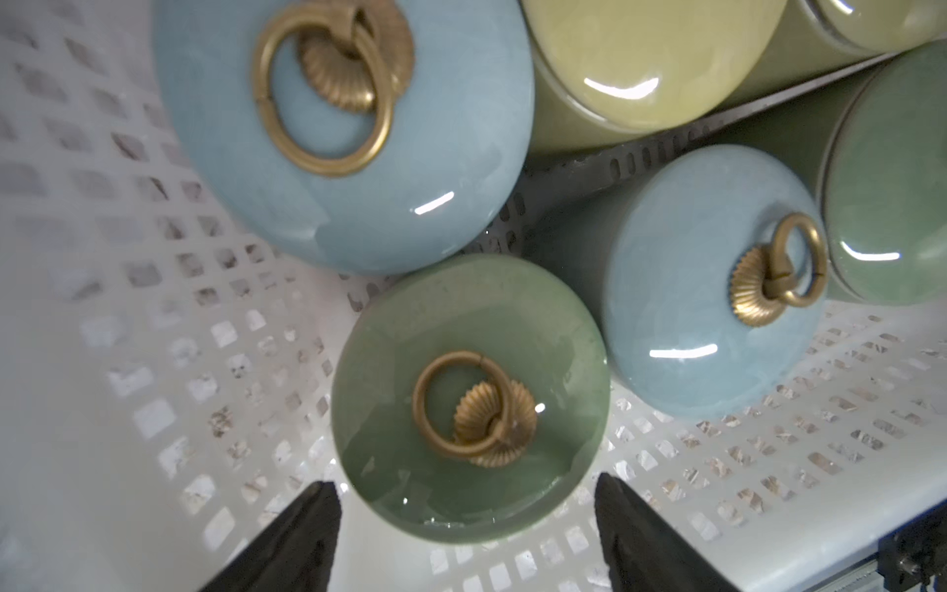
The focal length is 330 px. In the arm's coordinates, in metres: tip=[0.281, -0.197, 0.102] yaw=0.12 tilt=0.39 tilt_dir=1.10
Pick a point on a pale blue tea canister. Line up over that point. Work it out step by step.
Pale blue tea canister: pixel (353, 114)
Going straight down, the gripper lands at: (469, 494)
Gap right in the image ≈ -0.025 m
Gap up in the image ≈ 0.088 m
Image right, in the arm's axes = (cos(yaw), sin(yaw)) = (cos(0.12), sin(0.12)) = (0.993, 0.120)
Image up, in the arm's axes = (-sin(yaw), cos(yaw)) = (-0.120, 0.993)
Move = gap right · image right + gap up · image up = -0.025 · (0.993, 0.120) + 0.088 · (-0.120, 0.993) = (-0.035, 0.084) m
Goal = tip + move = (0.281, -0.197) + (-0.035, 0.084) = (0.246, -0.113) m
Length of the move = √((-0.035)² + 0.084²) = 0.091 m
Lined up before moving (within 0.02 m)? 0.091 ≥ 0.02, so no
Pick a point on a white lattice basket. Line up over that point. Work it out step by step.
White lattice basket: pixel (172, 334)
Going straight down, the gripper lands at: (469, 494)
Gap right in the image ≈ -0.074 m
Gap up in the image ≈ 0.045 m
Image right, in the arm's axes = (cos(yaw), sin(yaw)) = (cos(0.12), sin(0.12)) = (0.993, 0.120)
Image up, in the arm's axes = (-sin(yaw), cos(yaw)) = (-0.120, 0.993)
Move = gap right · image right + gap up · image up = -0.074 · (0.993, 0.120) + 0.045 · (-0.120, 0.993) = (-0.079, 0.036) m
Goal = tip + move = (0.281, -0.197) + (-0.079, 0.036) = (0.202, -0.161) m
Length of the move = √((-0.079)² + 0.036²) = 0.087 m
Lined up before moving (within 0.02 m)? 0.087 ≥ 0.02, so no
